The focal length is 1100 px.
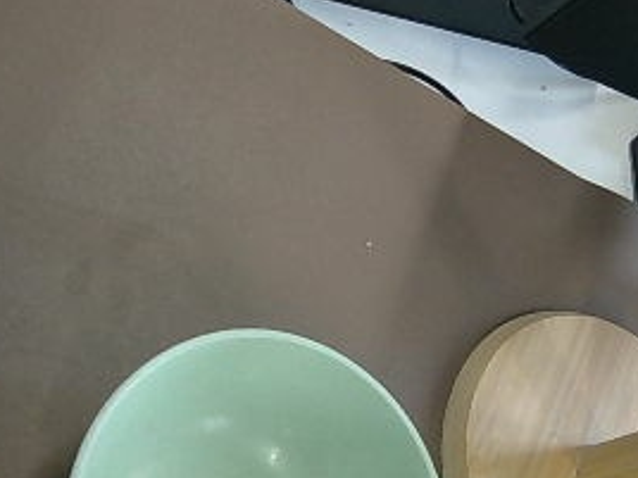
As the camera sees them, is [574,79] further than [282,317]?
Yes

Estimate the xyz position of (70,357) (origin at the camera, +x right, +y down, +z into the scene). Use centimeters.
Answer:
(-9.0, 4.3, 40.2)

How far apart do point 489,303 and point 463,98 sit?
21.6 cm

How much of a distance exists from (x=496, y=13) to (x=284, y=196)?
0.272 m

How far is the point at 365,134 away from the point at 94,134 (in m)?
0.127

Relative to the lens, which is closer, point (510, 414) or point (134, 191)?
point (134, 191)

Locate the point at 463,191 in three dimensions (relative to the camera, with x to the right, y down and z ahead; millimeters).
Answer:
(68, -22, 516)

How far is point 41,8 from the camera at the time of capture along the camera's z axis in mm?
451

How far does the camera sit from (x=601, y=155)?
0.717 metres

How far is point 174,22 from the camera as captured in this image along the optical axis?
47.7cm

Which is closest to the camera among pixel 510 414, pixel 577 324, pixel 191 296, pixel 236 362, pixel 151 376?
pixel 151 376

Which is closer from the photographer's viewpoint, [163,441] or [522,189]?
[163,441]

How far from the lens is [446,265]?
0.496 m

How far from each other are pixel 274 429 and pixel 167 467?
0.133ft

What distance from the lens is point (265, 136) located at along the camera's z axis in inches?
18.76

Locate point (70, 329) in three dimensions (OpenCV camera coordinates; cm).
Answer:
(-9.1, 3.3, 40.6)

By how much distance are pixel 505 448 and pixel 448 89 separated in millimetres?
282

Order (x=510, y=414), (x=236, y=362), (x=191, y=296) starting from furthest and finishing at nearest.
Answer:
(x=510, y=414)
(x=191, y=296)
(x=236, y=362)

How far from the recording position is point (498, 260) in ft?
1.676

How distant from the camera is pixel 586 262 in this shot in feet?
1.755

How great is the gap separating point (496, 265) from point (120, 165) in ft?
0.591

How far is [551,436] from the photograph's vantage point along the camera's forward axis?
1.555 feet

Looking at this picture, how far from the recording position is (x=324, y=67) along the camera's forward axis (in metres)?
0.505
